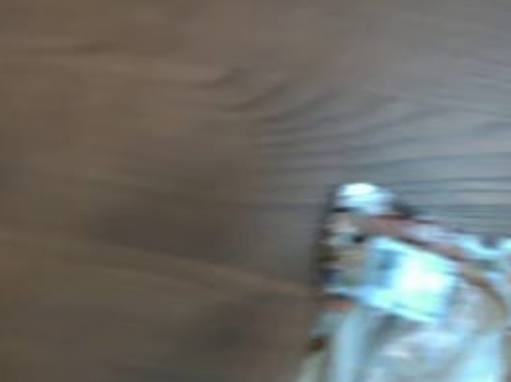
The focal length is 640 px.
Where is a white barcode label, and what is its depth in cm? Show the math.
Location: (410, 279)
Edge pixels: (369, 268), (452, 295)
Size in pixels = sqrt((452 - 369)**2 + (295 - 268)**2) = 87 px
Actual size ~ 5.1 cm
Depth = focal length * actual size / size in pixels = 640 * 5.1 / 87 = 37.5 cm
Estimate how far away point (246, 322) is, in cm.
39.9
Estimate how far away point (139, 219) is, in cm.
39.7
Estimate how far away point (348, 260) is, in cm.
37.2
